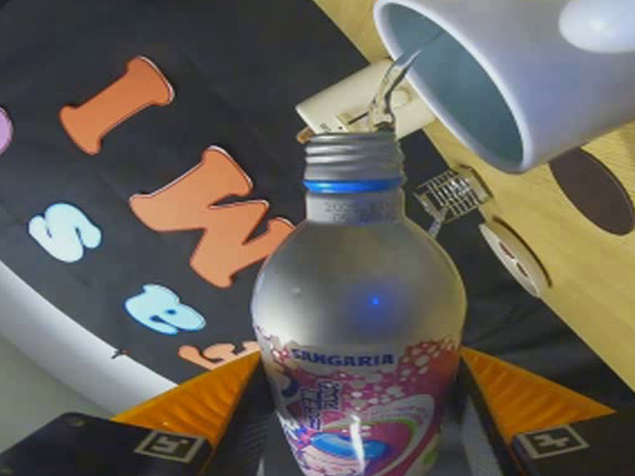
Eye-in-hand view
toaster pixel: no toaster visible
the bottle @ (357, 332) z-depth: 9.6 cm
the surface at (423, 333) depth estimate: 9.9 cm
